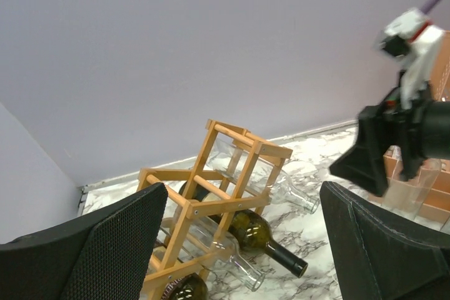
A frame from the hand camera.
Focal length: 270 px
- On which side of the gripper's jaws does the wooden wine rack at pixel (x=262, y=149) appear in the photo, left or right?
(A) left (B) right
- B
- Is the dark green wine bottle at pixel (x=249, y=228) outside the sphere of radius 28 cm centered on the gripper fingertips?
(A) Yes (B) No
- A
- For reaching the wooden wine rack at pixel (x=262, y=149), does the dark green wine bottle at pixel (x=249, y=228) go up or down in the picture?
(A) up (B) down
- A
